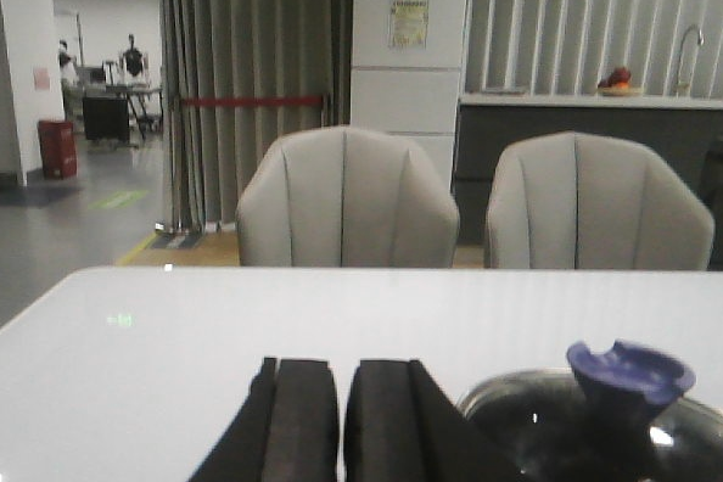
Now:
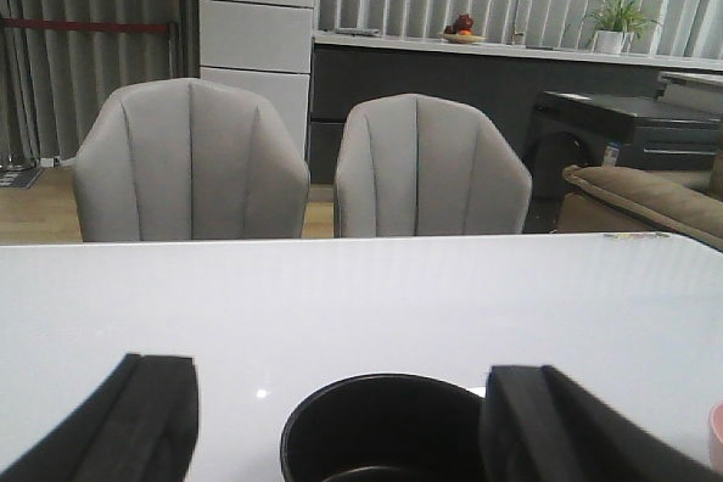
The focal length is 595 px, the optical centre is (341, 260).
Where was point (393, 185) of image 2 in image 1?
[550, 227]
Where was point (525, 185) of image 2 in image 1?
[706, 227]
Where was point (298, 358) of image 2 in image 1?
[457, 374]
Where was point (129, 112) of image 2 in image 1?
[289, 158]
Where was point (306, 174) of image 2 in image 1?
[455, 216]
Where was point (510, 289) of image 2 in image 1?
[703, 321]
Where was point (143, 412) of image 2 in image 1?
on the gripper
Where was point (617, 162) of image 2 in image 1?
out of view
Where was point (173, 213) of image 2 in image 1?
[324, 254]
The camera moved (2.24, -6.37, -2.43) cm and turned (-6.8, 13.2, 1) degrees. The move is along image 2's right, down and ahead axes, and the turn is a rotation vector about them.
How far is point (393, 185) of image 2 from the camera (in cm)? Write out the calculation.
Same point in image 1: (550, 227)
Lens distortion: small
Corrected for the turn = (550, 227) rotated by (6.8, -13.2, -1) degrees = (406, 156)
Parallax in y = 156 - 185 = -29 px
Pixels from centre = 156 - 260 = -104 px
Depth = (focal length · move down - pixels from centre · move ahead) / parallax = (595 · (-6.37) - (-104) · (-2.43)) / (-29) = (-3790.15 - 252.72) / (-29) = -4042.87 / (-29) = 139.4 cm
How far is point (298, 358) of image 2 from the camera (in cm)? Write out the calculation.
Same point in image 1: (457, 374)
Lens distortion: small
Corrected for the turn = (457, 374) rotated by (6.8, -13.2, -1) degrees = (319, 300)
Parallax in y = 300 - 358 = -58 px
Pixels from centre = 300 - 260 = 40 px
Depth = (focal length · move down - pixels from centre · move ahead) / parallax = (595 · (-6.37) - 40 · (-2.43)) / (-58) = (-3790.15 - (-97.2)) / (-58) = -3692.95 / (-58) = 63.7 cm
